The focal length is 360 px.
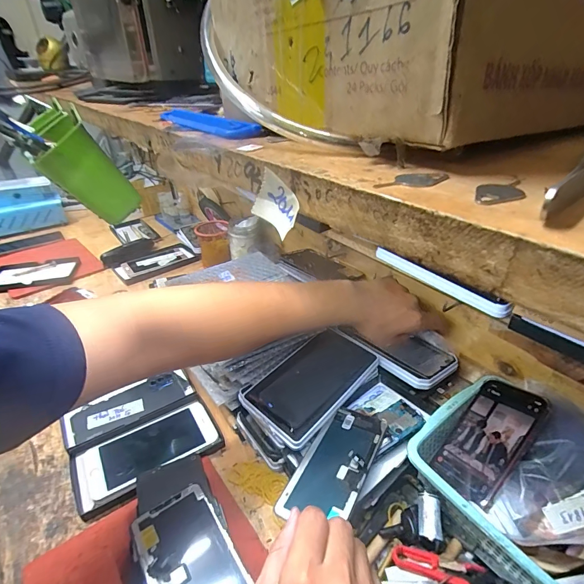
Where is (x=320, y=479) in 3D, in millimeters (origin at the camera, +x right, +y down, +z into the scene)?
(31, 202, 387)

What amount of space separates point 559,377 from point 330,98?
43.9cm

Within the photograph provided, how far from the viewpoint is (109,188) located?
457 millimetres

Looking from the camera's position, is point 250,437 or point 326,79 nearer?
point 326,79

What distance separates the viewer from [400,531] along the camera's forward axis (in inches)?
14.66

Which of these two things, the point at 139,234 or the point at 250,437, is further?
the point at 139,234

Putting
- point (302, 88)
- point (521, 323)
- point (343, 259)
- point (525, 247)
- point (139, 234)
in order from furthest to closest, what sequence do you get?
point (139, 234) → point (343, 259) → point (521, 323) → point (302, 88) → point (525, 247)

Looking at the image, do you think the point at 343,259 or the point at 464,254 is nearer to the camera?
the point at 464,254

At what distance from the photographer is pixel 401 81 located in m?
0.130

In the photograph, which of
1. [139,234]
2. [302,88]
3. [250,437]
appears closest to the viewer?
[302,88]

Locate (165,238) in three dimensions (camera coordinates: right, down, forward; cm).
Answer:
(-35.2, -14.9, 100.3)

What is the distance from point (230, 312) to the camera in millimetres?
368

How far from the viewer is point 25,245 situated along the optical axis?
3.205 ft

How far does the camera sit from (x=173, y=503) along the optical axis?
36.7cm

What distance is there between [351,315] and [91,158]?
370 millimetres

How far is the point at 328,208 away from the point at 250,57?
0.367 ft

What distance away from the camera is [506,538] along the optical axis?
12.66 inches

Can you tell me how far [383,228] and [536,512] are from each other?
396mm

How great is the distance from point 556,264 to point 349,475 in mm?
365

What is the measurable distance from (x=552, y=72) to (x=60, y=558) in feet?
1.786

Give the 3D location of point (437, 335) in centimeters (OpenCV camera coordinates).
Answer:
(19.7, 5.9, 48.7)

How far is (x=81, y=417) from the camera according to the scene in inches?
20.10

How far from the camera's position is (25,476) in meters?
0.440
